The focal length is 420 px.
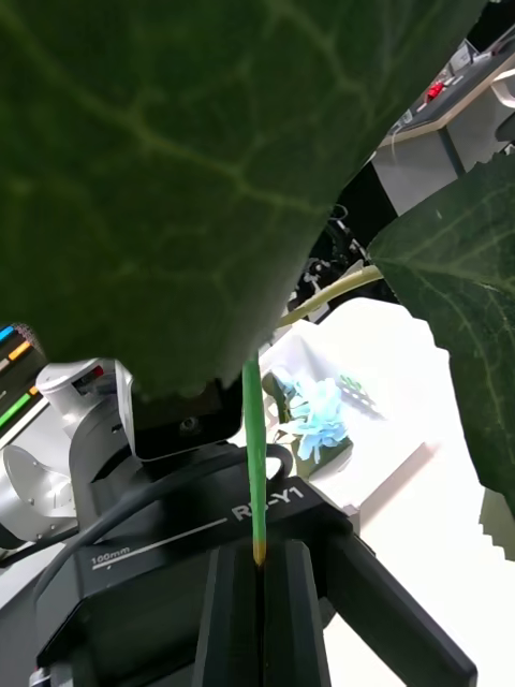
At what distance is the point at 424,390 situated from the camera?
1.908 ft

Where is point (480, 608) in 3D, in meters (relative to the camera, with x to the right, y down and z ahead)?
(0.195, 0.225, 0.356)

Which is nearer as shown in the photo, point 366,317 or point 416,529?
point 416,529

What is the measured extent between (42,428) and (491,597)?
81.60 inches

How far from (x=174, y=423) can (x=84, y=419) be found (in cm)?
14.2

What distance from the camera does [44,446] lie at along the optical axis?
2.047 m

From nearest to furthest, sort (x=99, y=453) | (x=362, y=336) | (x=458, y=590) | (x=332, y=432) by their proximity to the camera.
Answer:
1. (x=99, y=453)
2. (x=458, y=590)
3. (x=332, y=432)
4. (x=362, y=336)

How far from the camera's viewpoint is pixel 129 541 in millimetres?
150

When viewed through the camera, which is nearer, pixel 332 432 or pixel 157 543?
pixel 157 543

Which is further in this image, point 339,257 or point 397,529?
point 339,257

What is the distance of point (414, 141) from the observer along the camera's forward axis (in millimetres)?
2270

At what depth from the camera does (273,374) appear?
645 mm

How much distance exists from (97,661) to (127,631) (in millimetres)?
12

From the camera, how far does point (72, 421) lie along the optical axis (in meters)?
0.286

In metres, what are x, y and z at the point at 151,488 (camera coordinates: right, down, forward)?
(-0.038, 0.055, 0.160)

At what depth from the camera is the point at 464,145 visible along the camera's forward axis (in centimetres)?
245.1

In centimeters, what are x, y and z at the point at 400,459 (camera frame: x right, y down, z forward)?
(17.2, 13.3, 48.6)

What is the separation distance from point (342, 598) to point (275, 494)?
4.6 centimetres

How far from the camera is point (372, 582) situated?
14.6 cm

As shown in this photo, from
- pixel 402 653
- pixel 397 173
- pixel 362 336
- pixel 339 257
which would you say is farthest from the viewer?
pixel 397 173

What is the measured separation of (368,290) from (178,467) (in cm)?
89.4

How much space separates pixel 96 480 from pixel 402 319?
2.103 ft

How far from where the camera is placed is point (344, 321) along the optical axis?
2.792 ft
